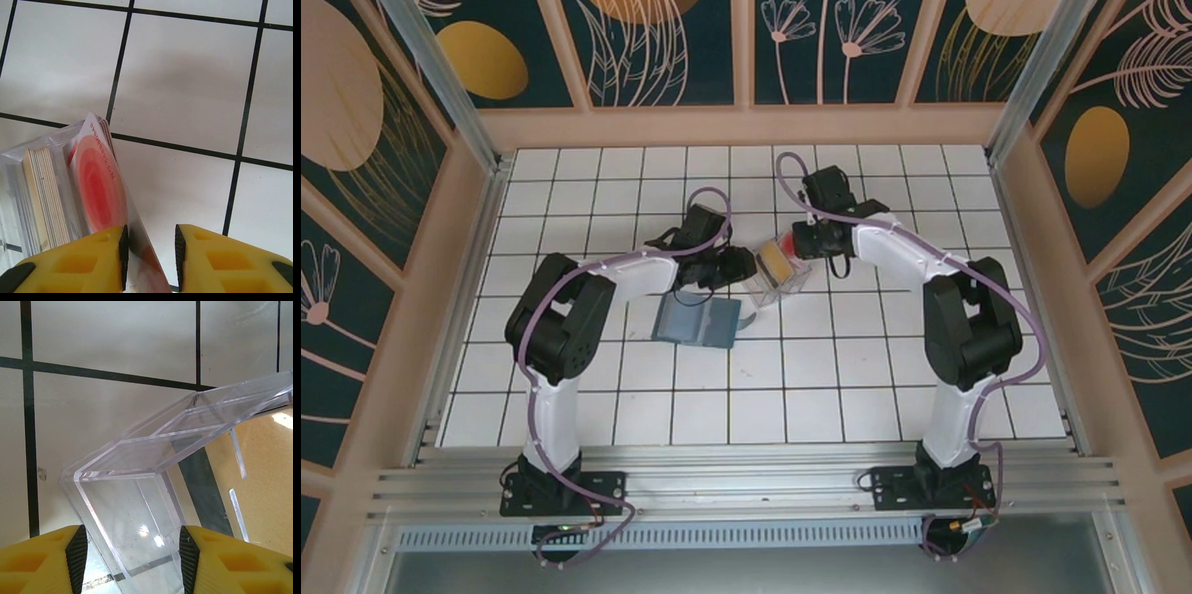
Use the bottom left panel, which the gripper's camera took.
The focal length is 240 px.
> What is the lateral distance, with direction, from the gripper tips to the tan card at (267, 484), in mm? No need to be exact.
57 mm to the right
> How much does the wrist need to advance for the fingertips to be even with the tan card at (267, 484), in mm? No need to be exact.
Approx. 15 mm
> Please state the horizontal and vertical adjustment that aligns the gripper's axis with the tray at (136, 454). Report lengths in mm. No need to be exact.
1 mm to the right and 27 mm up
